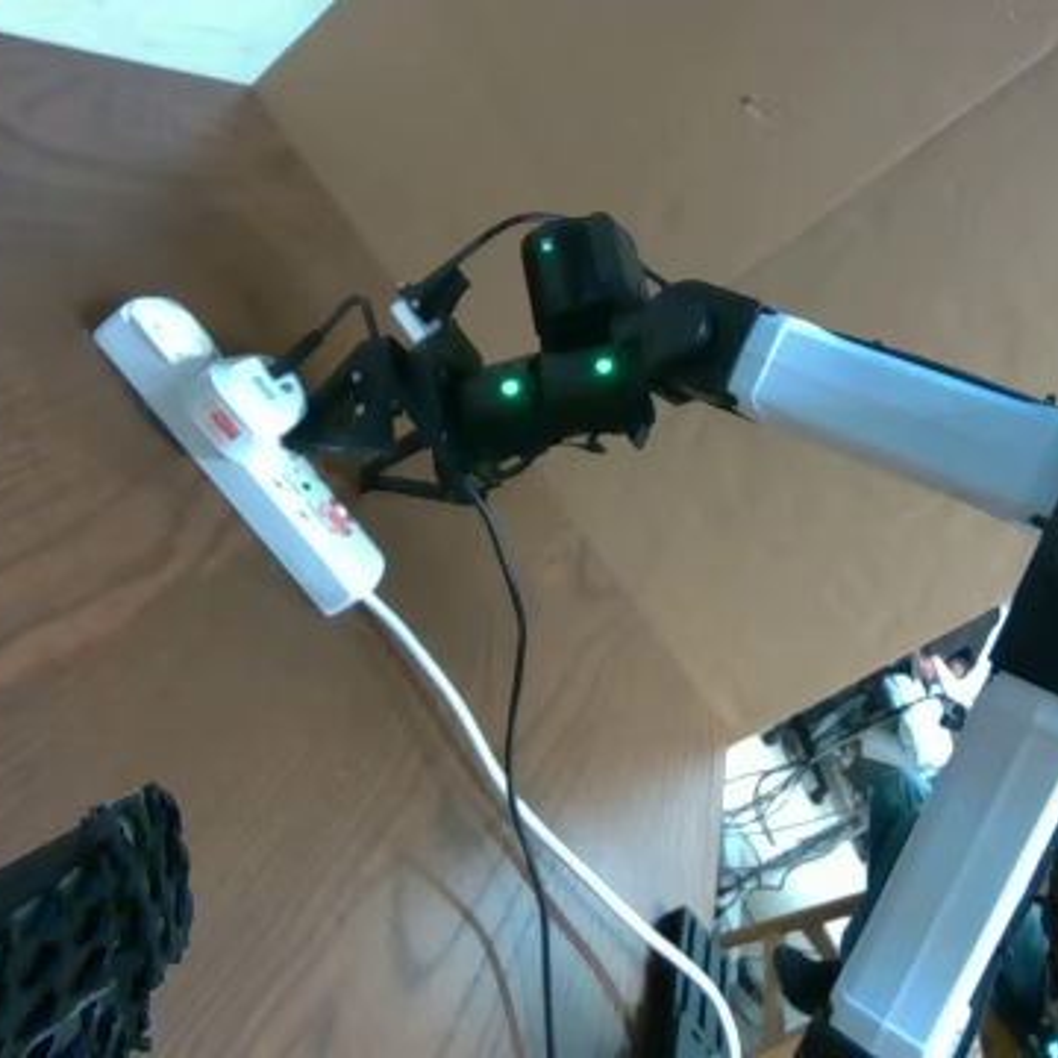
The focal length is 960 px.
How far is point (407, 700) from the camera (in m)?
0.588
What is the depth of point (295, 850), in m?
0.445
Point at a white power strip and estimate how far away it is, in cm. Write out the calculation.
Position in the image: (154, 339)
Edge pixels: (130, 304), (372, 591)
Span in pixels = √((372 - 130)² + (591 - 304)²) = 375 px
Actual span ≈ 20.7 cm
Depth = focal length × actual span / span in pixels = 960 × 20.7 / 375 = 53.0 cm
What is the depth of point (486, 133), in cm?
88.4
